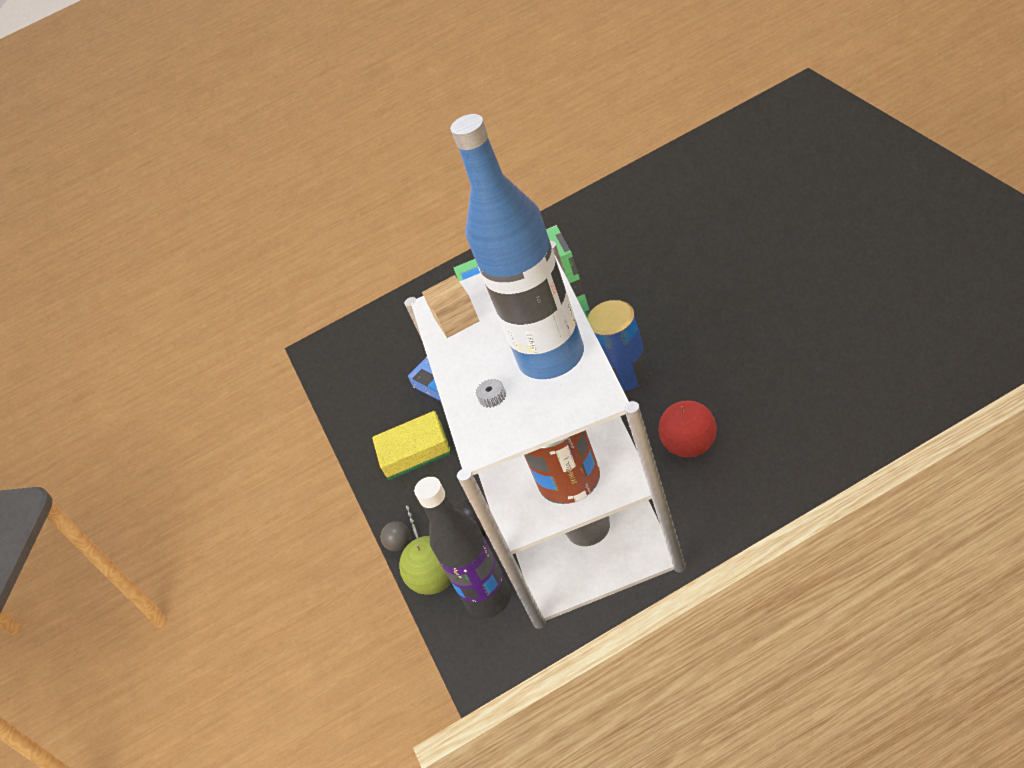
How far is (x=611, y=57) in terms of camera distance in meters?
3.339

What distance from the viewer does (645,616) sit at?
2.701 feet

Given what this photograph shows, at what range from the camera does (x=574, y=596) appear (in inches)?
50.62

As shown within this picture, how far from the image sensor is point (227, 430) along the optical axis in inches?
104.36

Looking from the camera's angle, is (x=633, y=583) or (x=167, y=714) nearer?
(x=633, y=583)

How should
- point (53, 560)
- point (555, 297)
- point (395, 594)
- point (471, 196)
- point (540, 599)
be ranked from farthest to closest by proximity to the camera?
point (53, 560), point (395, 594), point (540, 599), point (555, 297), point (471, 196)

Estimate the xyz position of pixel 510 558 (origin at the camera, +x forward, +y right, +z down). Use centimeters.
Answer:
(117.4, -0.2, 19.4)

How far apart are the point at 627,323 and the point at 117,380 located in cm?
195.3

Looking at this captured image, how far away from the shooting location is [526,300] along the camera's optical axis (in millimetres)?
1050

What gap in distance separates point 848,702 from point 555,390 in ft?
1.400

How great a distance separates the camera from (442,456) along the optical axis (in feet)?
4.943

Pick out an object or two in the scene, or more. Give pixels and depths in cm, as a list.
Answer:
- bottle [516,261]: 101.5 cm
- gear [490,393]: 112.1 cm

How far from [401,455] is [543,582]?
30.1cm

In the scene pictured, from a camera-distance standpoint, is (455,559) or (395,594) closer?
(455,559)

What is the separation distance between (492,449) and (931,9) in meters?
2.564

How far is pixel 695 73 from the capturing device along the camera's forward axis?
3146 mm

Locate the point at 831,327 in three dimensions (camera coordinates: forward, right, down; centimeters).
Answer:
(147.1, 44.4, -7.9)

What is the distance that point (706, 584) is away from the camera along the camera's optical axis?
2.714 feet
